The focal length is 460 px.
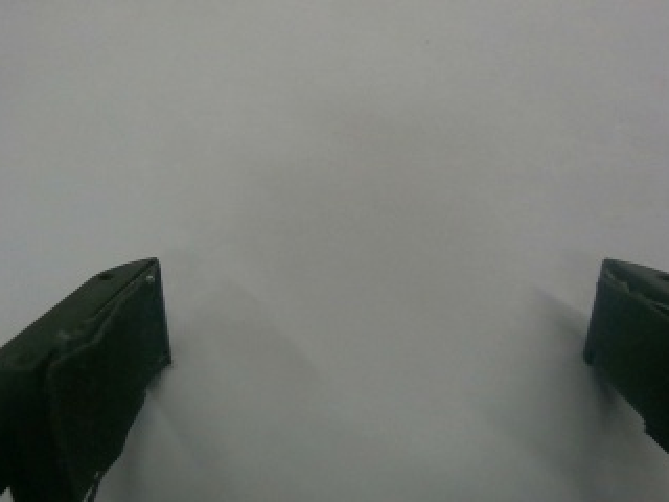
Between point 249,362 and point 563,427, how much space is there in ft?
0.224

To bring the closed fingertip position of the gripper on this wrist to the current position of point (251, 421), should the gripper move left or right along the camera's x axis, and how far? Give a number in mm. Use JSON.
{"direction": "left", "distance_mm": 27}

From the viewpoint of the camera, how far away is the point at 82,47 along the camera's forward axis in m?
0.146

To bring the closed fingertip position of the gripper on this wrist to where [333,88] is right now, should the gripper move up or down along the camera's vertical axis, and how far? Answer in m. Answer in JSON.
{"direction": "up", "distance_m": 0.051}

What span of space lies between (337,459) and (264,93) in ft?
0.310

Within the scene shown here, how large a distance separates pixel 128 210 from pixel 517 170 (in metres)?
0.098

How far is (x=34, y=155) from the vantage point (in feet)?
0.417

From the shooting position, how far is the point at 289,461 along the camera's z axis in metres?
0.093

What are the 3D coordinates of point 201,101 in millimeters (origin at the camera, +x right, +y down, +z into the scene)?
(-39, -44, 132)

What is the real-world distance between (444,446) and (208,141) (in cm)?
9.0

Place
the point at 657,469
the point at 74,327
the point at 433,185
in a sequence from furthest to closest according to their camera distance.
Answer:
the point at 433,185 → the point at 657,469 → the point at 74,327

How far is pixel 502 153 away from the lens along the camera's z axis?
0.405ft

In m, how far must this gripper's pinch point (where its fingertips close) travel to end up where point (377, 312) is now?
0.011

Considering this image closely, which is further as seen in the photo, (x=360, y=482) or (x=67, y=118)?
(x=67, y=118)

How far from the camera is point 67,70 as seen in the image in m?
0.142

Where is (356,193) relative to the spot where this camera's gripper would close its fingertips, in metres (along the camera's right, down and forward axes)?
(-0.003, -0.021, 0.006)

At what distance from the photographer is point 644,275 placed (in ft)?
0.252

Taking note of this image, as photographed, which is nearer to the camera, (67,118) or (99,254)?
(99,254)

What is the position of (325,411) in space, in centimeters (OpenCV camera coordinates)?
(-0.2, 3.4, 9.7)

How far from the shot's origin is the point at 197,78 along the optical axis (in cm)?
13.8

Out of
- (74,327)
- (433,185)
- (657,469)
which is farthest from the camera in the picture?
(433,185)

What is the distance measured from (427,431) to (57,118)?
13.3cm

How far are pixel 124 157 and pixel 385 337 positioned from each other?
0.258ft

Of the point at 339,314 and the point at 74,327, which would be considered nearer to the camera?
the point at 74,327

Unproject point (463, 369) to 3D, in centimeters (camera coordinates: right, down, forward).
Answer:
(2.8, 2.6, 10.0)

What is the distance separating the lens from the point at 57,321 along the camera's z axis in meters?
0.065

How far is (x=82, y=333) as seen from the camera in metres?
0.063
